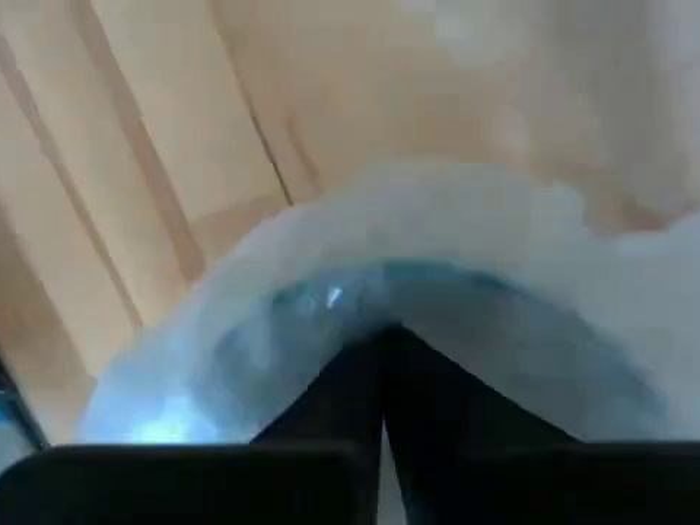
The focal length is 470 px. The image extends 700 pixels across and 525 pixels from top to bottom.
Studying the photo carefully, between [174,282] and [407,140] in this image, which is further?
[174,282]

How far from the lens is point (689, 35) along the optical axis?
14.1 centimetres

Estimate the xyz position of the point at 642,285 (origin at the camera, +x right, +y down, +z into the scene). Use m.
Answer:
(0.095, 0.007, 0.154)

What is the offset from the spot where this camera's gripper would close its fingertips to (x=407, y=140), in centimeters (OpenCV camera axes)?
(1.2, -6.2, 5.9)

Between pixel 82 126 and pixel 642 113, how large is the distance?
209 millimetres

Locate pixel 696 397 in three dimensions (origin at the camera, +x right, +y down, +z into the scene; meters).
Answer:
(0.114, 0.044, 0.156)

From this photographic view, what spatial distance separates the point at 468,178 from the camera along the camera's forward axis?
0.16 meters

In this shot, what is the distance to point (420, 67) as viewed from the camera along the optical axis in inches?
6.30

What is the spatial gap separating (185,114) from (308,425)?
15.7cm

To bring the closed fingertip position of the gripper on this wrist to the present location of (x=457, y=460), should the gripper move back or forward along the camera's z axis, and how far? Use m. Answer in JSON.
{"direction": "back", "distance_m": 0.050}

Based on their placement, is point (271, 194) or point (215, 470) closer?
point (215, 470)

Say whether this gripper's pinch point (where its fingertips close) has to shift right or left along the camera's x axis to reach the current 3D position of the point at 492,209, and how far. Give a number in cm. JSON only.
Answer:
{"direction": "right", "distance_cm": 3.8}

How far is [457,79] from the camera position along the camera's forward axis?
0.16m

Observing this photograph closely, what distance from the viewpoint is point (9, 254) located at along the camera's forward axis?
0.734ft

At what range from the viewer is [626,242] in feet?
0.51

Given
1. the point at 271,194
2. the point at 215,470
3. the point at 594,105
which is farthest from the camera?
the point at 271,194

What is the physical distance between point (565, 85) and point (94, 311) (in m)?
0.22

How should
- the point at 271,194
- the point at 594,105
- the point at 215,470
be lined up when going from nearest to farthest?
the point at 215,470
the point at 594,105
the point at 271,194

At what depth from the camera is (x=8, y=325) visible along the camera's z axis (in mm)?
237

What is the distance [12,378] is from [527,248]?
26.4cm

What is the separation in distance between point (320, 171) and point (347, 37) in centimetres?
4.7

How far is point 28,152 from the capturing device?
205mm

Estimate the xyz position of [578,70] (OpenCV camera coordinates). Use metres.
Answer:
(0.072, -0.060, 0.150)

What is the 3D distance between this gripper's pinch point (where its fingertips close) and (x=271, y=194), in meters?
0.10

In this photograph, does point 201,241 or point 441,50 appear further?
point 201,241

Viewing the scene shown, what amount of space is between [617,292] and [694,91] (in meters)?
0.07

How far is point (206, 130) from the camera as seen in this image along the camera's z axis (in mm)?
183
